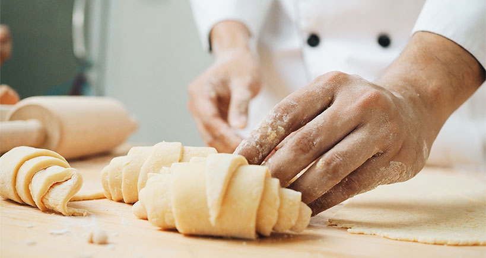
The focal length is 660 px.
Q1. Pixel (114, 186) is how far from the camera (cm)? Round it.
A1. Roughly 58 cm.

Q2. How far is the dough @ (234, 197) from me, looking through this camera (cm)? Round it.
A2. Its depth is about 46 cm.

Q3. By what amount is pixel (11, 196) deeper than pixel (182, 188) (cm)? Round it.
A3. Pixel (11, 196) sits 9 cm further back.

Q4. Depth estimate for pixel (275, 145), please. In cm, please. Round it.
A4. Roughly 51 cm.

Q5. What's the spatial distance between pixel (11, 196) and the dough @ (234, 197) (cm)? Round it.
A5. roughly 21 cm

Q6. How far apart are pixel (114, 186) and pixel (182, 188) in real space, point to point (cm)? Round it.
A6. roughly 13 cm

